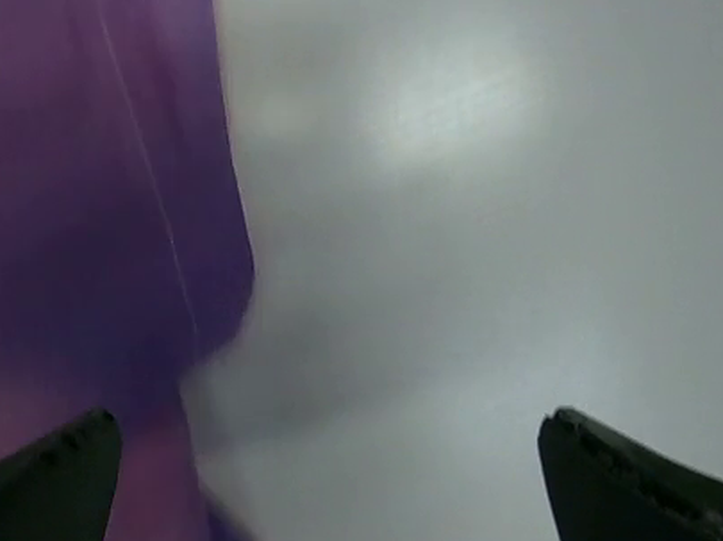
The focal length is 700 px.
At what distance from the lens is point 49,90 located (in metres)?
0.278

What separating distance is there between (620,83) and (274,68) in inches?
5.91

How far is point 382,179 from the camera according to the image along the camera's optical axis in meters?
0.311

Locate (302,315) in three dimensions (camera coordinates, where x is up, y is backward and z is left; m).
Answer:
(-0.020, -0.311, 0.026)

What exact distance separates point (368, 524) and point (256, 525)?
5.4 centimetres

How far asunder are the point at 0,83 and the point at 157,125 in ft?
0.201

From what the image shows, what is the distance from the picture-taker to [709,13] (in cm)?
31.1

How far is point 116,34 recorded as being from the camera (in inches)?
11.30

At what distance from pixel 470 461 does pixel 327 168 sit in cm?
15.2

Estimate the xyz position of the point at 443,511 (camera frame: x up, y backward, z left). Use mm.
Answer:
(-117, -335, -40)

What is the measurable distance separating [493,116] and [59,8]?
183 millimetres

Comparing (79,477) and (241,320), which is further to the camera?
(241,320)

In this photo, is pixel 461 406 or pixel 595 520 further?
pixel 461 406

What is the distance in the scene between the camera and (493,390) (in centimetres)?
32.6

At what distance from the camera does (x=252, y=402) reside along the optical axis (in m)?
0.317

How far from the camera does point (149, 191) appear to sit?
296mm

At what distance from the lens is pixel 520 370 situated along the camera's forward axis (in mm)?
326

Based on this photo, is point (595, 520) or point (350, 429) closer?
point (595, 520)

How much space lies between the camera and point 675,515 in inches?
3.57

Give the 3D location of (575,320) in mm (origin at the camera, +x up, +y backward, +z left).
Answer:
(-23, -326, -99)

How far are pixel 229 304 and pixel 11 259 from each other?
91mm
